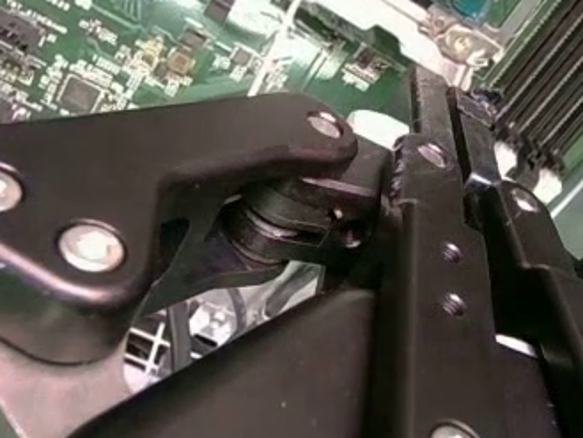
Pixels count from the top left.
What's the depth of the surface at [426, 61] in this frame?
Options: 30.9 centimeters | 14.6 centimeters | 21.2 centimeters
Answer:
21.2 centimeters
depth from camera for the surface at [507, 337]
Options: 5.3 centimeters | 9.6 centimeters
Answer:
9.6 centimeters
How much depth separates the surface at [247, 378] from the surface at [390, 57]?
Options: 10.8 centimeters | 15.7 centimeters | 22.8 centimeters
Answer:
15.7 centimeters
Between the surface at [6, 46] and the surface at [147, 238], how far is it?
Options: 28.3 centimeters | 42.9 centimeters | 12.4 centimeters | 18.7 centimeters
Answer:
18.7 centimeters
